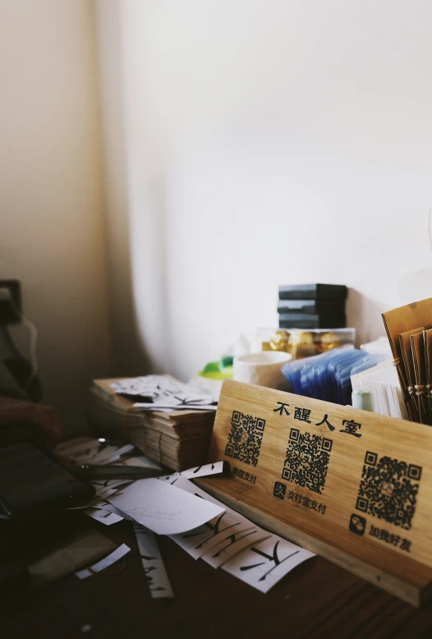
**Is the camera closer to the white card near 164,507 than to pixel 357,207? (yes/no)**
yes

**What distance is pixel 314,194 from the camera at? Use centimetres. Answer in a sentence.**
It's about 75.0 centimeters away.

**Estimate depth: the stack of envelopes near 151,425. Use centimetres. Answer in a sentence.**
I'd say 67.2 centimeters.

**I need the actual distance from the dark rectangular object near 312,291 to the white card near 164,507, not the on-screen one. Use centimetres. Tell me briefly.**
About 29.2 centimeters, straight-line.

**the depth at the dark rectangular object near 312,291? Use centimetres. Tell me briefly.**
Looks like 71.0 centimeters.

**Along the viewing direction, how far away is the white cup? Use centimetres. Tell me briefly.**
Roughly 65.7 centimeters.

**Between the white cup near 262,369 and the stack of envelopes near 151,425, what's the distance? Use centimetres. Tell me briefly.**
Somewhere around 13.1 centimeters.

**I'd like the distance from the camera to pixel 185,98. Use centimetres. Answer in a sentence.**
Pixel 185,98 sits about 94.0 centimeters away.

